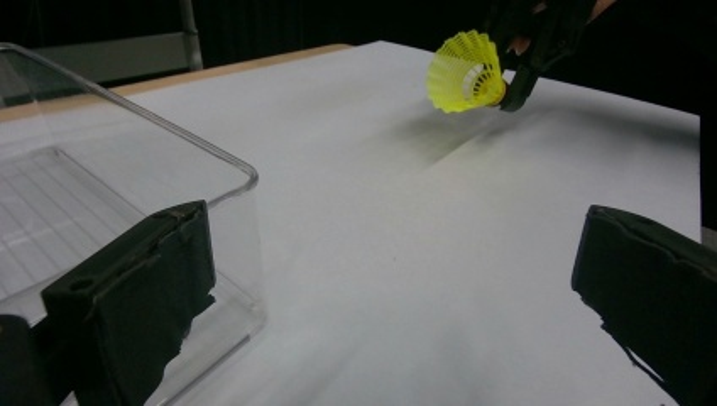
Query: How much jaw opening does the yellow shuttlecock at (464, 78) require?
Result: 5.8 cm
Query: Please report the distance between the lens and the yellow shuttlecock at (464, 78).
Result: 30.6 cm
